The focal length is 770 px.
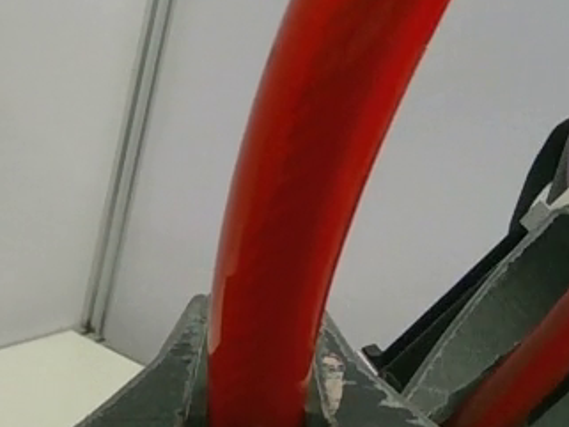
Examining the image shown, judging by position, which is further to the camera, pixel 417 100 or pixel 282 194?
pixel 417 100

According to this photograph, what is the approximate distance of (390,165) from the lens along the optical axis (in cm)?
93.5

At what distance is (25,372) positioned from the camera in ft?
3.04

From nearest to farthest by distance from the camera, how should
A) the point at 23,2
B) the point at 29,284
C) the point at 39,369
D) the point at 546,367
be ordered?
the point at 546,367, the point at 23,2, the point at 39,369, the point at 29,284

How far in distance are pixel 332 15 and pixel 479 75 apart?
844 mm

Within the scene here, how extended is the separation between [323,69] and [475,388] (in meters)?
0.14

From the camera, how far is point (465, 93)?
2.921 ft

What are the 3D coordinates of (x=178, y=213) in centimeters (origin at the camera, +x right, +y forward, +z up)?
(-15.1, 108.0, 0.0)

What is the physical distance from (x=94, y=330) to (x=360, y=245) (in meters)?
0.45

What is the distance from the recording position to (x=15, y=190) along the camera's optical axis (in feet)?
3.11

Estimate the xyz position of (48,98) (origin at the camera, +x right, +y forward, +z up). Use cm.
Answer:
(-29.6, 95.3, 14.4)

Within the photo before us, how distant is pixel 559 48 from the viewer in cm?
84.2

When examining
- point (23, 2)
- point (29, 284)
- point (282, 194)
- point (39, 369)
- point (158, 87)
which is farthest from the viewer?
point (158, 87)

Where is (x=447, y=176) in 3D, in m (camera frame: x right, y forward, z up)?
(0.190, 0.903, 0.044)

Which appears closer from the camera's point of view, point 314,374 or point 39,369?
point 314,374

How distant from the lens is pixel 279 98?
3.28 inches

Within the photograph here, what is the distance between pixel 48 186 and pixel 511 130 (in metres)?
0.58

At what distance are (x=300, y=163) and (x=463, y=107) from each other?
84.0 cm

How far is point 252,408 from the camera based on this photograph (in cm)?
9.8

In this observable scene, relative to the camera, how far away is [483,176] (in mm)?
885

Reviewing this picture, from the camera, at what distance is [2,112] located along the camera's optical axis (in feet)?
2.95

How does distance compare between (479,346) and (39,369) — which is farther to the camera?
(39,369)

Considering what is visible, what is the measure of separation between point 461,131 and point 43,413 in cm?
57.7
